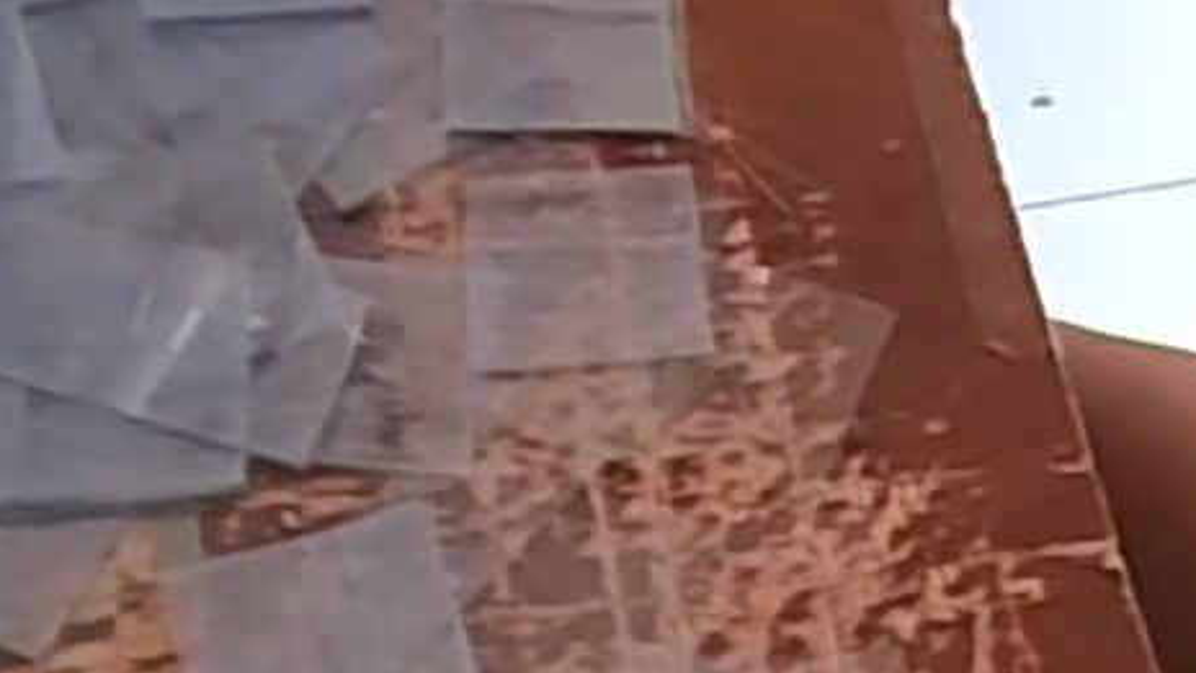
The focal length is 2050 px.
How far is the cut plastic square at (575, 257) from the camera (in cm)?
39.4
